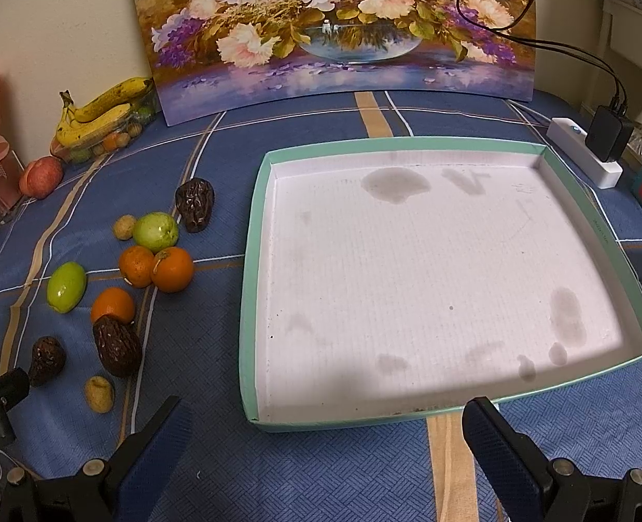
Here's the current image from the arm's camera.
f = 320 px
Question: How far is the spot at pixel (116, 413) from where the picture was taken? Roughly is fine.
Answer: 7 in

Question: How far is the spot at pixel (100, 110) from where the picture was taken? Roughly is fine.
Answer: 16 in

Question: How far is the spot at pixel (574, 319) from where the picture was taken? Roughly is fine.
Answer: 7 in

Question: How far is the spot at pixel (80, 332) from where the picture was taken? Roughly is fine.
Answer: 9 in

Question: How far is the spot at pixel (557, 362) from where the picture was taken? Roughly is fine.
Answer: 6 in

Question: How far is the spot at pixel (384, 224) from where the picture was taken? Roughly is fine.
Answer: 10 in

